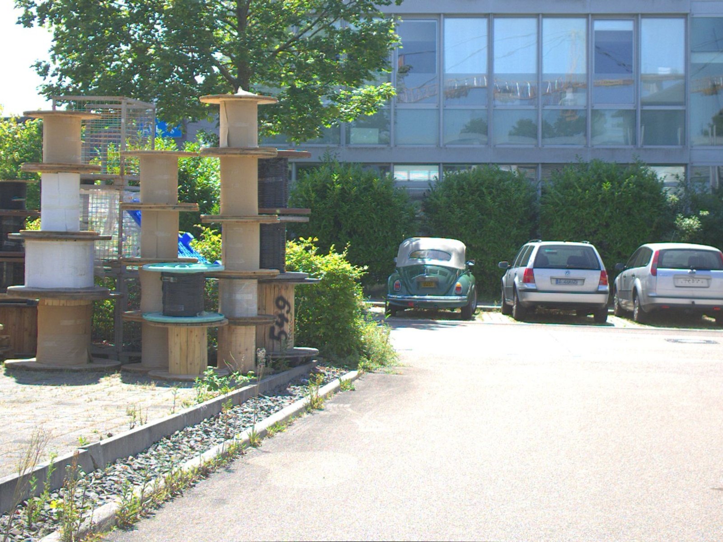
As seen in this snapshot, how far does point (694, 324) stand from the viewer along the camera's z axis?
28483 millimetres

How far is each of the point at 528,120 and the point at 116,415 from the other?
87.9ft

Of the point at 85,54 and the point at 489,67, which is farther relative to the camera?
the point at 489,67

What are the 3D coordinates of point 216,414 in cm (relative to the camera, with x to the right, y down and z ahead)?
(-114, 112, 1215)

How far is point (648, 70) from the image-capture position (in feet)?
124

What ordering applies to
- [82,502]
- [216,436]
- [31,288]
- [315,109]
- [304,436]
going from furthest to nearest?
[315,109] → [31,288] → [304,436] → [216,436] → [82,502]

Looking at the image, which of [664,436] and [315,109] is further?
[315,109]

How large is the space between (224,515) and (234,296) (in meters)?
8.97

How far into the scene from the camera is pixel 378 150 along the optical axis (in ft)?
124

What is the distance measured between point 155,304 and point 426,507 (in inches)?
285

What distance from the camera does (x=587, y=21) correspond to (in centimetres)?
3797

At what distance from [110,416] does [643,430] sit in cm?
431

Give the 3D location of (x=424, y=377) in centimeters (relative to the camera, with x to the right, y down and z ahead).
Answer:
(70, 117, 1711)

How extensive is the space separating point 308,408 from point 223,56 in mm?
14584

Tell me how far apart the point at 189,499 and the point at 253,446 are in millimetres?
1931

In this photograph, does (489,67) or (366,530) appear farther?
(489,67)

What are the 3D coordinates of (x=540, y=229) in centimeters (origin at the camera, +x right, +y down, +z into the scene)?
(397, -92, 3436)

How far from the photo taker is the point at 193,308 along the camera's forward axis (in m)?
15.0

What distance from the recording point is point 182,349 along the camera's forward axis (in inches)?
623

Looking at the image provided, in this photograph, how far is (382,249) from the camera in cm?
3387

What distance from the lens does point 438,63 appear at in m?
38.1

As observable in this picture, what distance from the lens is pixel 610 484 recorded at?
995 cm

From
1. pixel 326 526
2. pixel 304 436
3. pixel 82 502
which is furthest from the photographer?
pixel 304 436
